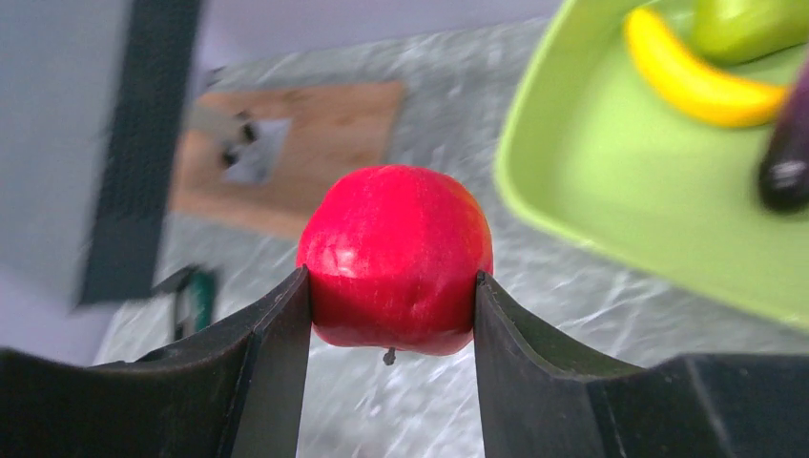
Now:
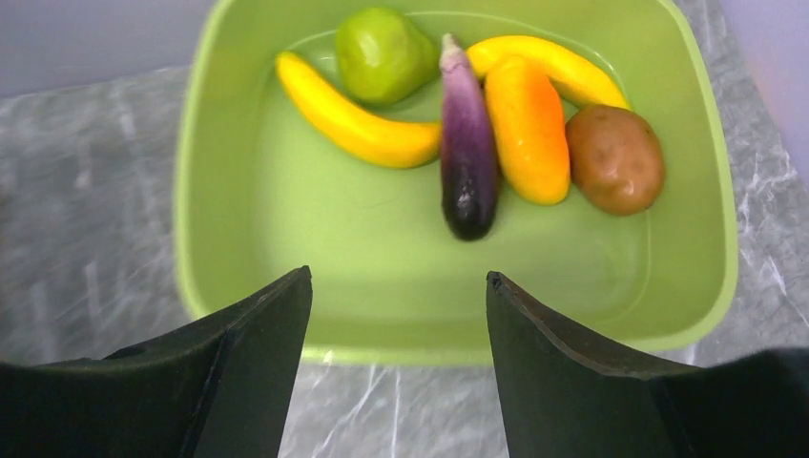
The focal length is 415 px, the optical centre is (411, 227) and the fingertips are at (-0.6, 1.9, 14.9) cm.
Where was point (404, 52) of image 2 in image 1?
[769, 5]
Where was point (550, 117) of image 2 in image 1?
out of view
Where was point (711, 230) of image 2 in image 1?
out of view
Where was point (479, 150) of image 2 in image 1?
out of view
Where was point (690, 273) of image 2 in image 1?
out of view
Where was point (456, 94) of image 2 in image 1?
out of view
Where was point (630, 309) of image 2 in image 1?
out of view
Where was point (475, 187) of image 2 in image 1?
[804, 164]
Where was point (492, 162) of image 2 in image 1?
out of view
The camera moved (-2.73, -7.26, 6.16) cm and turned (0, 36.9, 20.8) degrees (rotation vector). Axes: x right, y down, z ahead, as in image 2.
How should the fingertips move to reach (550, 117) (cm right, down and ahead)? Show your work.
Match in image 1: out of view, so can't triangulate
Depth ≈ 30.6 cm
Right of the camera = (x − centre x) × depth ÷ focal length = (550 − 411) × 30.6 ÷ 415 = 10.2 cm
Down from the camera = (y − centre y) × depth ÷ focal length = (117 − 227) × 30.6 ÷ 415 = -8.1 cm
Offset = (right, down, depth) − fingertips = (10.2, -8.1, 30.6) − (-0.6, 1.9, 14.9) = (10.8, -10.0, 15.7) cm
Between the fingers? no
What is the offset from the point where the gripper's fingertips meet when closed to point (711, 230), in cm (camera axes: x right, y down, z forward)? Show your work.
Match in image 1: out of view, so can't triangulate
Depth ≈ 27.4 cm
Right of the camera ≈ 20.0 cm
Down from the camera ≈ 0.2 cm
Offset = (right, down, depth) − fingertips = (20.0, 0.2, 27.4) − (-0.6, 1.9, 14.9) = (20.6, -1.7, 12.5) cm
Between the fingers? no
